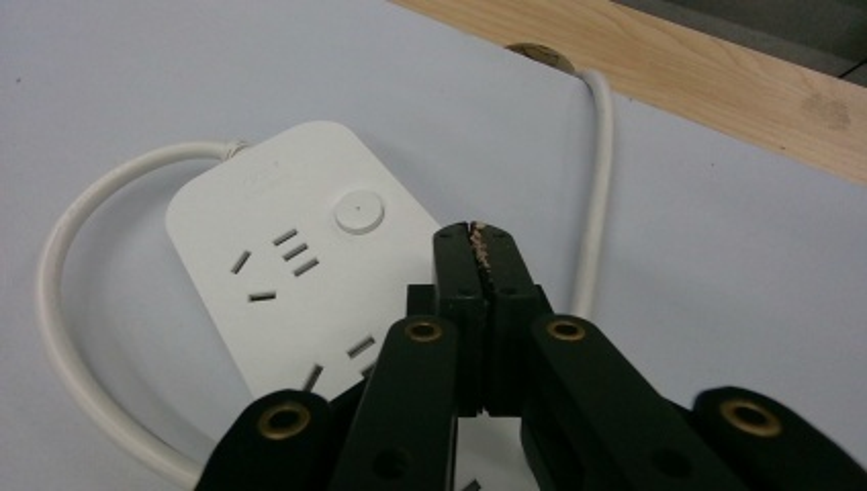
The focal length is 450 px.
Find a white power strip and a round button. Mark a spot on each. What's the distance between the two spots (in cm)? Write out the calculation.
White power strip: at (301, 230), depth ≈ 13.3 cm
Round button: at (358, 211), depth ≈ 13.3 cm
Offset in the image plane ≈ 1.8 cm
Depth offset = 13.3 − 13.3 = 0.0 cm
Total distance = √(offset in the image plane² + depth offset²) = √(1.8² + 0.0²) = 1.8 cm
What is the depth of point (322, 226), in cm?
13.3
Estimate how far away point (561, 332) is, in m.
0.074
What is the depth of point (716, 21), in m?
1.261
